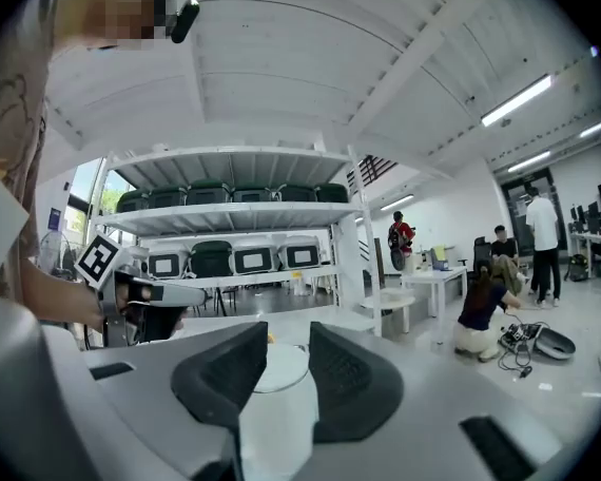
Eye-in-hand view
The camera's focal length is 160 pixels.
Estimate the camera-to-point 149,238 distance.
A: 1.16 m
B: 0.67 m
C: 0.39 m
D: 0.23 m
A: 1.16 m
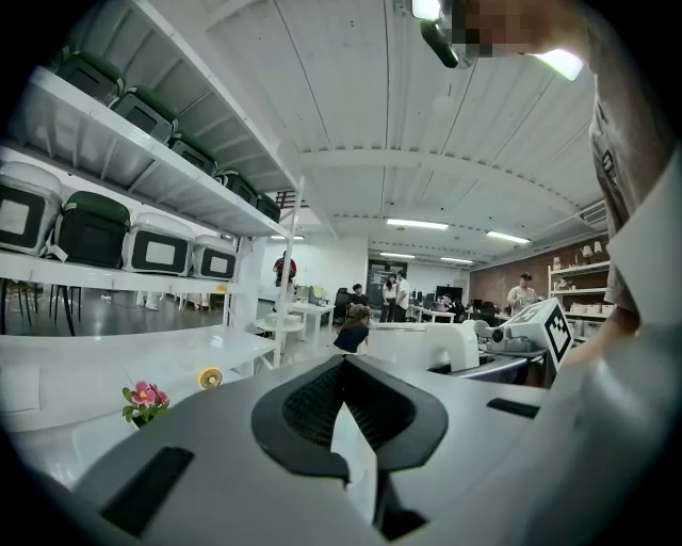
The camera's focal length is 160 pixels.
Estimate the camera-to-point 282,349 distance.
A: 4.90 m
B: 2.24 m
B: 2.24 m
